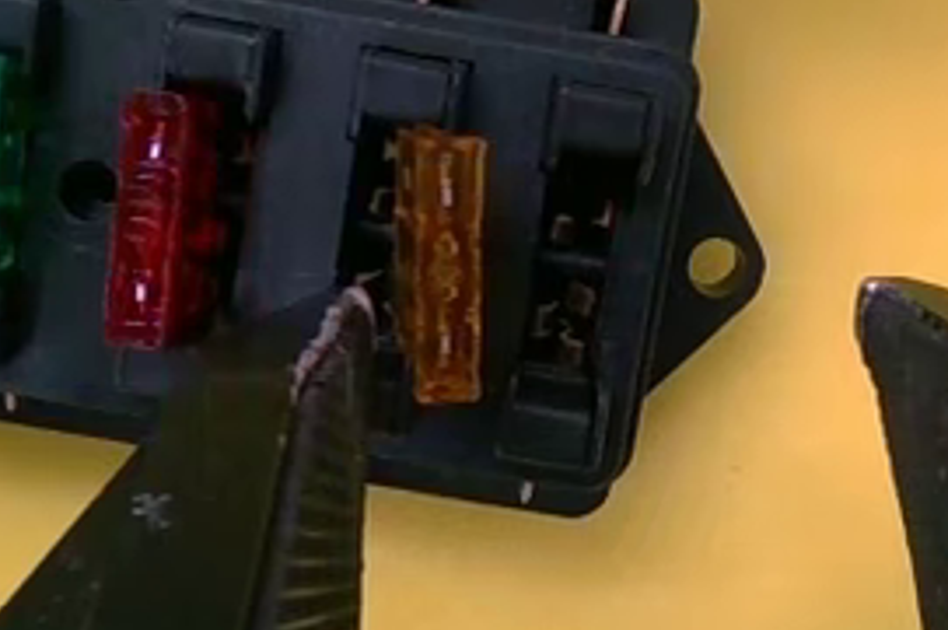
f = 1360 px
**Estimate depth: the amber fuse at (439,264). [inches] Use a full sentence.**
From the viewpoint of this photo, the amber fuse at (439,264) is 4.4 in away.

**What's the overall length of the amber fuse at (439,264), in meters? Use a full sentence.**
The estimated length of the amber fuse at (439,264) is 0.023 m.

